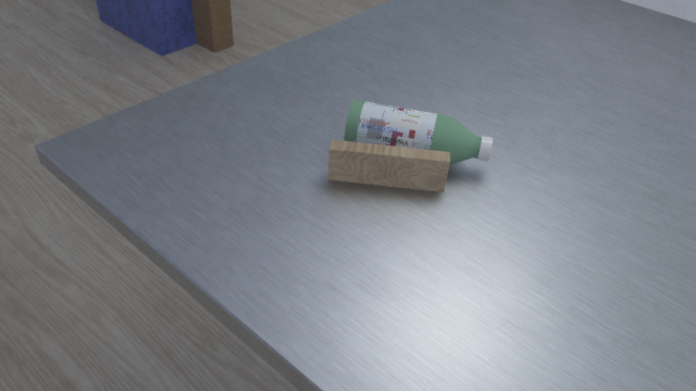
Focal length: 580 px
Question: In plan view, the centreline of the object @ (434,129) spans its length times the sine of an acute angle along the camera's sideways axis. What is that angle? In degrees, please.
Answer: 79

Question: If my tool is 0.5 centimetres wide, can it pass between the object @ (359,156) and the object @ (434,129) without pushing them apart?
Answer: yes

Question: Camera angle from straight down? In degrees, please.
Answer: 50

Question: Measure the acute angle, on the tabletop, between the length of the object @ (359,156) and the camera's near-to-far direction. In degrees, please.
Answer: 86

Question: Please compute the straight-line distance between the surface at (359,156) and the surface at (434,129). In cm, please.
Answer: 9.6

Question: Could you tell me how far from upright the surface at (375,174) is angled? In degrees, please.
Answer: 0

